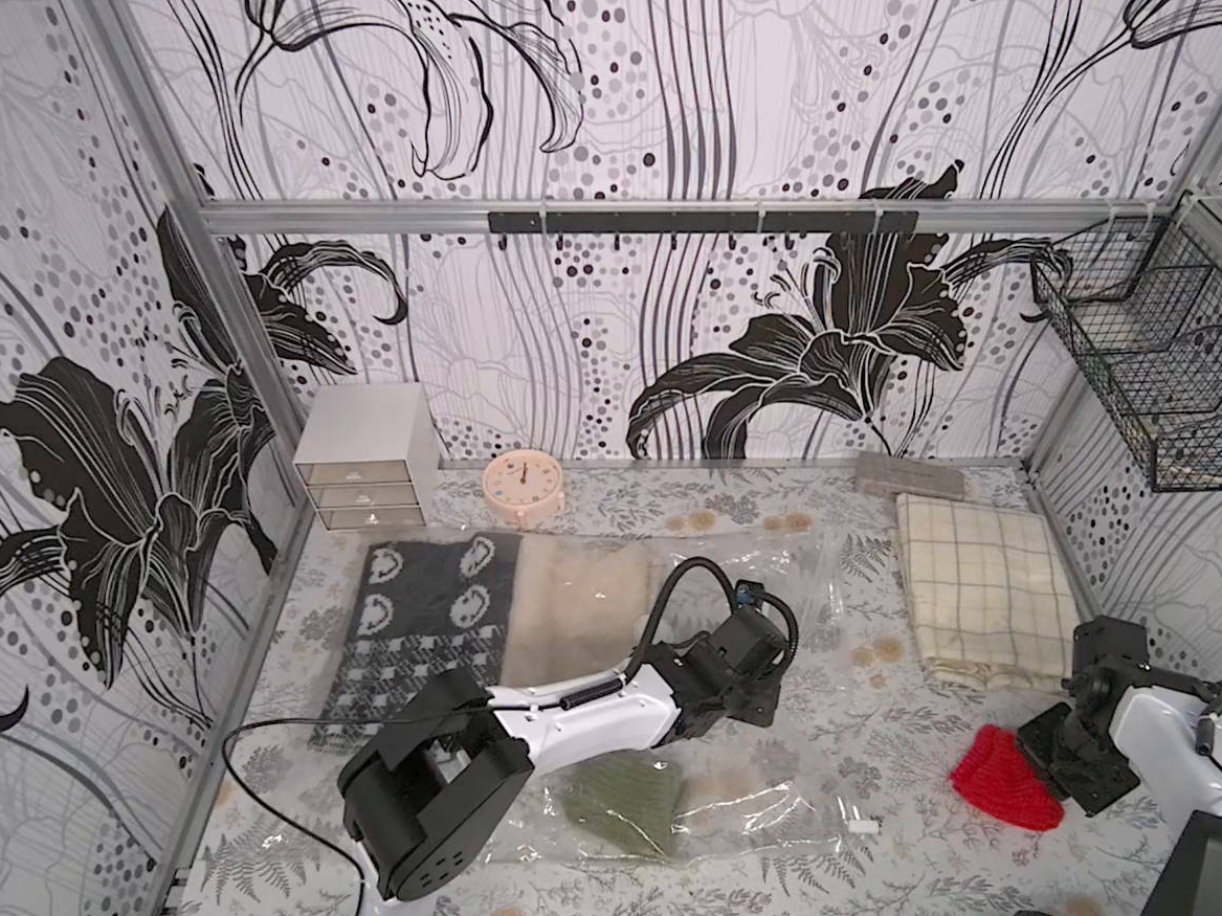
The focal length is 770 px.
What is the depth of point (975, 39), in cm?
80.7
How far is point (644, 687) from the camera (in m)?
0.621
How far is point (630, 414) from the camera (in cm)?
120.7
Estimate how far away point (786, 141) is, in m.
0.893
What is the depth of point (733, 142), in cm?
88.9
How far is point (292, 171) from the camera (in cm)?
90.3
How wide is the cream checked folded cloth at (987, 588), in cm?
22.7
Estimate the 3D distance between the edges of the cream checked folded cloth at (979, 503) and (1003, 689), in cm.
27.2
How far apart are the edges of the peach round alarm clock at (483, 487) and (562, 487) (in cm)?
12.2
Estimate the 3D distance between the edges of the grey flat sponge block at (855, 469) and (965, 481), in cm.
17.0
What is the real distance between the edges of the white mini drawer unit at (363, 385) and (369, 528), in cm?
21.5
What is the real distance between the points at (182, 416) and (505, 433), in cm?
45.5
